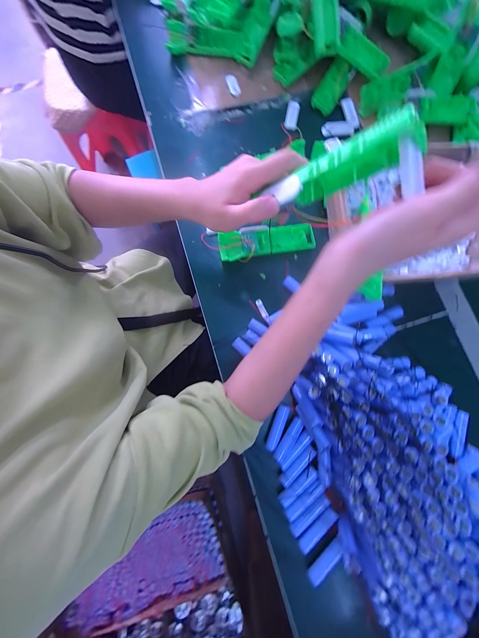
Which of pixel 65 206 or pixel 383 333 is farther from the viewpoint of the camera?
pixel 383 333

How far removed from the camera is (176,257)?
1.903 ft

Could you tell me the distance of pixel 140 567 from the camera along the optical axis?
63.5 centimetres

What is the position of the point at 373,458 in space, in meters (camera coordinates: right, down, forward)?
(0.170, 0.177, 0.284)

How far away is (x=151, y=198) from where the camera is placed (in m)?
0.274

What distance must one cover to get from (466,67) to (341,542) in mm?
788

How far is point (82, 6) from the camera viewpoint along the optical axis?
1.870 feet

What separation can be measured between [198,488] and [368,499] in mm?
610

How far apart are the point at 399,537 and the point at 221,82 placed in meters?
0.790

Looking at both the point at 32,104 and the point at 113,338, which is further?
the point at 32,104

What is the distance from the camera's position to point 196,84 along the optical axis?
0.454 meters

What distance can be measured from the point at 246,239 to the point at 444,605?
1.735 ft

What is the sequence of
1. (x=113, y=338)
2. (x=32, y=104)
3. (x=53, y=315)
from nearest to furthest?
(x=53, y=315)
(x=113, y=338)
(x=32, y=104)

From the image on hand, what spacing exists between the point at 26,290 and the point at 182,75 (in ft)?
1.734

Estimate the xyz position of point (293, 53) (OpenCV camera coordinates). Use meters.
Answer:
(0.101, -0.502, 0.425)

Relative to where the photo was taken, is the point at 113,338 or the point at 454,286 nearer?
the point at 113,338

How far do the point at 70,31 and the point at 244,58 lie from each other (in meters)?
0.555

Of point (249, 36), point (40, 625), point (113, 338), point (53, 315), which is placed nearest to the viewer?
point (40, 625)

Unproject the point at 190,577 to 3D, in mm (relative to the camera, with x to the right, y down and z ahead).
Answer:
(-135, 709, 614)

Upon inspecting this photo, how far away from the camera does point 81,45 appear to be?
0.624 meters

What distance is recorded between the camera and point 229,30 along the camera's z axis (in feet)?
1.453

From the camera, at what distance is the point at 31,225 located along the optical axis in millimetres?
271

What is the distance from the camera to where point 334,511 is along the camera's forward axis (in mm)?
317
